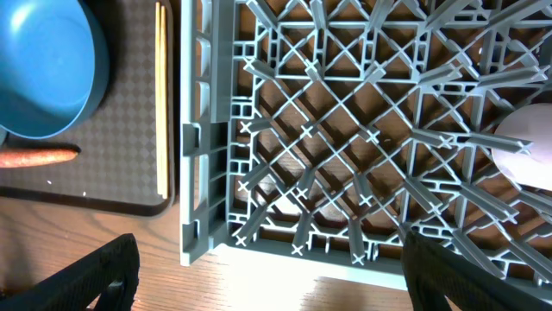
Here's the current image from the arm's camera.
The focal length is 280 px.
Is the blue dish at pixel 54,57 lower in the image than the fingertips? no
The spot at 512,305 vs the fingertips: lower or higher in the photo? lower
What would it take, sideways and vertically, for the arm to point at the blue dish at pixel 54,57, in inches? left 11.9 / up 1.4
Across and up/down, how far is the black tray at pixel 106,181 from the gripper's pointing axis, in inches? left 9.5 / down 5.1
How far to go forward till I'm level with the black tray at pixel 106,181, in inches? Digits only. 10.7
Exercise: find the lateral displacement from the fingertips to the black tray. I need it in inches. left 9.5
